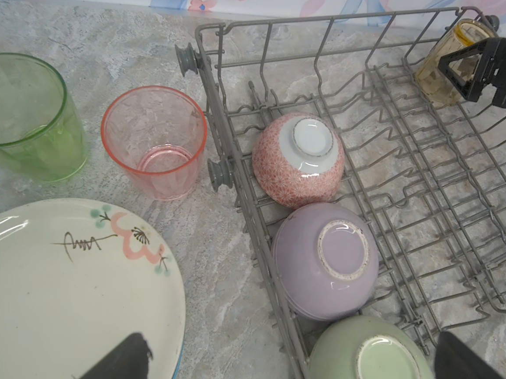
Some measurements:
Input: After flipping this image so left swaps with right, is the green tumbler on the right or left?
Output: Right.
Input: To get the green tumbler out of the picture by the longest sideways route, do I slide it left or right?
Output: Right.
